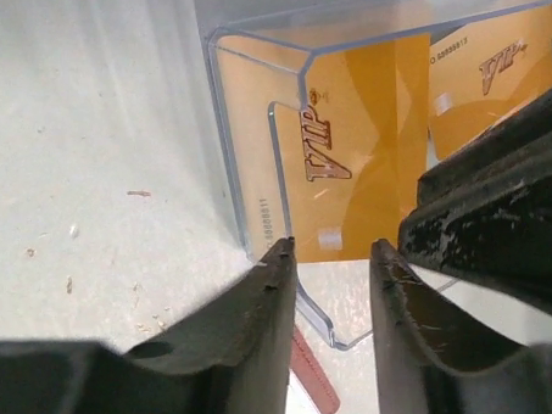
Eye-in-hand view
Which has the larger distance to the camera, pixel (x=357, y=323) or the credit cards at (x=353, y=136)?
Pixel (x=357, y=323).
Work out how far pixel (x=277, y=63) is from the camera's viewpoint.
15.8 cm.
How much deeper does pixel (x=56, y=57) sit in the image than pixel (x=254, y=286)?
4.4 cm.
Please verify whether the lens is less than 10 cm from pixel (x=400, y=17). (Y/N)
N.
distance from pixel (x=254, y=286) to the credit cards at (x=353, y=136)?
7.2 cm.
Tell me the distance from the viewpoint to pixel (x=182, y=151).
17.9 cm.
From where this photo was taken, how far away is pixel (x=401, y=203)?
17.3 cm.
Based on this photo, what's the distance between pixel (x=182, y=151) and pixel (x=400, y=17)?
9.2 cm.
